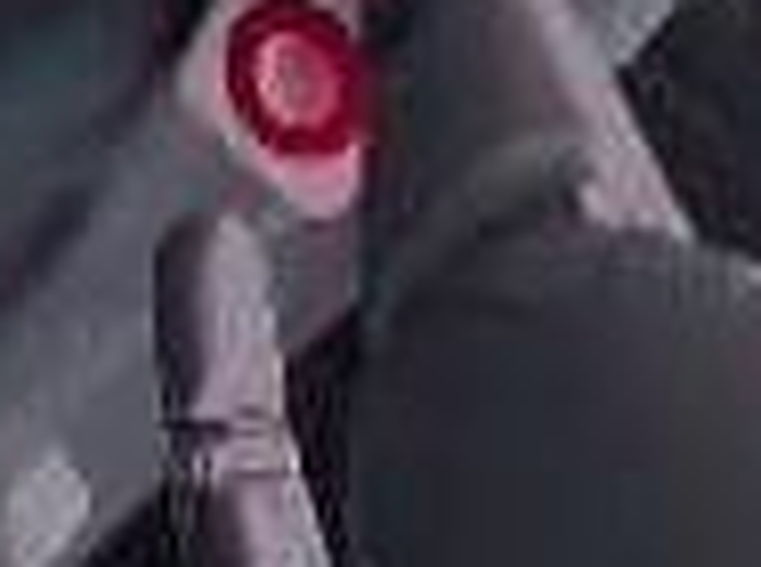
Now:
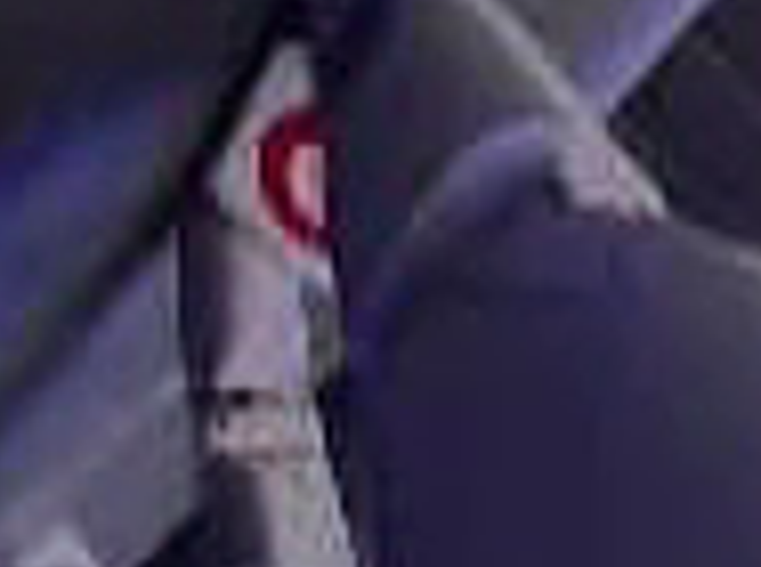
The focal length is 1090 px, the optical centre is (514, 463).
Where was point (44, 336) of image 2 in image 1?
[17, 251]
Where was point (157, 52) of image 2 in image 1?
out of view
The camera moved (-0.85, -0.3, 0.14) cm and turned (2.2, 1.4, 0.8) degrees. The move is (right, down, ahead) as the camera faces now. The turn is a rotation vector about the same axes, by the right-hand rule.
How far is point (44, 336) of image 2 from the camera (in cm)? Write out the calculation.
Same point in image 1: (17, 251)
Lens distortion: too large to triangulate
Depth ≈ 12.8 cm
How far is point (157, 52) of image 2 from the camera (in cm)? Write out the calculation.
Same point in image 1: out of view, so can't triangulate
Depth ≈ 9.7 cm
